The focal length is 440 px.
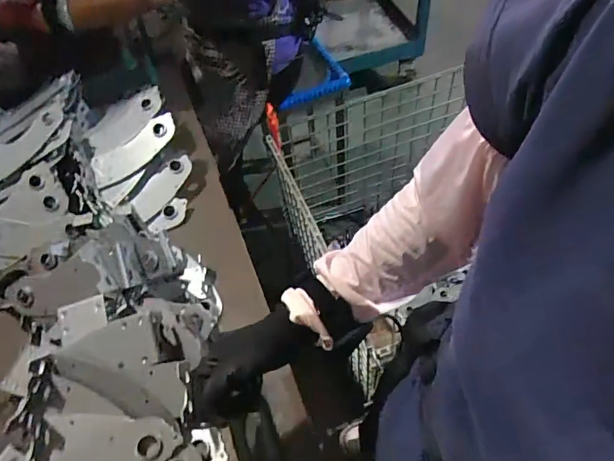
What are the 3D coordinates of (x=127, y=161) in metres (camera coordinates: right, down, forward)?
(-0.323, -0.124, 0.787)

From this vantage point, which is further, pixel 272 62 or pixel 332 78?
pixel 332 78

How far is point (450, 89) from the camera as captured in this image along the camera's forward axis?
3.729 feet

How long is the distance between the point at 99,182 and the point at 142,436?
18.53 inches

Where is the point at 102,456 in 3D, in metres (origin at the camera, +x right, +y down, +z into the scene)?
(-0.215, 0.239, 0.462)

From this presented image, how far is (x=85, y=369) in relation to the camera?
0.503 meters

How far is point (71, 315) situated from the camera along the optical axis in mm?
547

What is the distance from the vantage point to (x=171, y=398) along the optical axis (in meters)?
0.501

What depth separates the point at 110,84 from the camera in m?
1.070

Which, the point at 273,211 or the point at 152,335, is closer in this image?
the point at 152,335

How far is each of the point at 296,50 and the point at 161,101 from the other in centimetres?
44.1

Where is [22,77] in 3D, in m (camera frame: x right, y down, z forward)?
(-0.682, -0.366, 1.051)

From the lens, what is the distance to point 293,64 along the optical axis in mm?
1144

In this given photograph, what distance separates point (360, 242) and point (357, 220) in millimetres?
1009

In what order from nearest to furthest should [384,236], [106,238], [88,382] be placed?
[384,236], [88,382], [106,238]

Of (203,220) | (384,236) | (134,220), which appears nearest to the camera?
(384,236)

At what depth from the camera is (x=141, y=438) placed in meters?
0.473

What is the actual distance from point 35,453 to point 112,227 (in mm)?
284

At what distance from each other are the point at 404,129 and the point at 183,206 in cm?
69.8

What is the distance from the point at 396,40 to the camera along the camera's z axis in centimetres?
189.5

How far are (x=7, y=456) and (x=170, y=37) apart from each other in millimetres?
914

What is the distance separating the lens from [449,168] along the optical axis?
0.356 meters

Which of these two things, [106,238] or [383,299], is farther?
[106,238]
